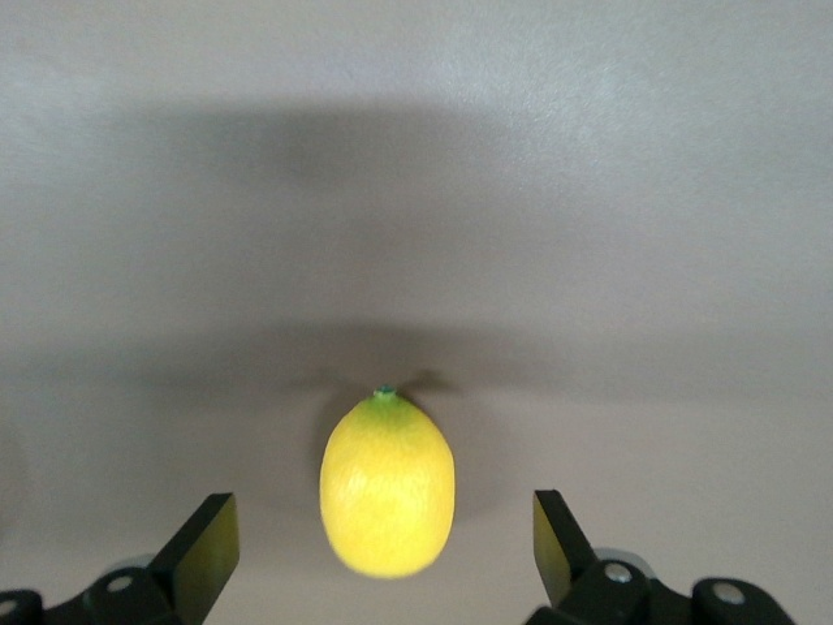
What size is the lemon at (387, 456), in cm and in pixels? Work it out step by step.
True size ≈ 8.4 cm
Endpoints: (387, 387), (387, 577)
Size in the image = 577 − 387 = 190 px
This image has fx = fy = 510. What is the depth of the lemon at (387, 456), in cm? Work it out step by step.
Distance from the camera = focal length × true size ÷ size in the image = 510 × 8.4 ÷ 190 = 22.5 cm
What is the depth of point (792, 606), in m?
0.28
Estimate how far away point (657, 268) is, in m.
0.22
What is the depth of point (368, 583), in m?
0.29
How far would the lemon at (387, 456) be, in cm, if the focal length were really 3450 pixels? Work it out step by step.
Distance from the camera = focal length × true size ÷ size in the image = 3450 × 8.4 ÷ 190 = 152.5 cm
